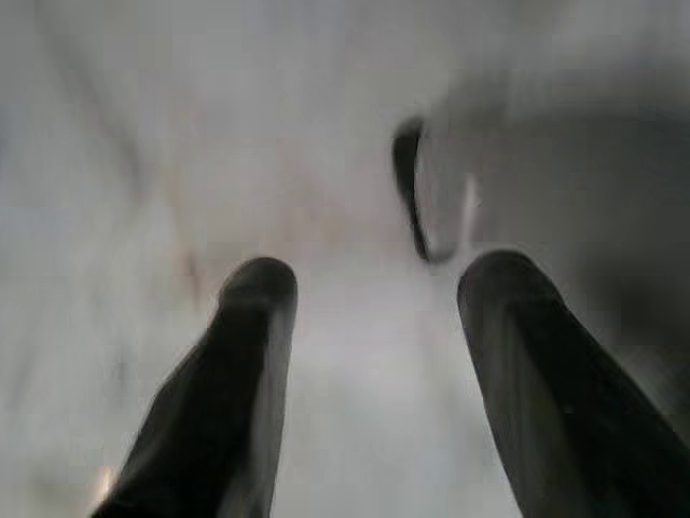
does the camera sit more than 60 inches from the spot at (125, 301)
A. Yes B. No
B
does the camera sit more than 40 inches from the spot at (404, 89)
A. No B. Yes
A
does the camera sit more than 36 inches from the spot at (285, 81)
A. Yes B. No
B
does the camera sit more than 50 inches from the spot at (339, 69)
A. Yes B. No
B
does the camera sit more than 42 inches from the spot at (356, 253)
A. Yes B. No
B
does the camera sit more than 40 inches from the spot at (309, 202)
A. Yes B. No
B
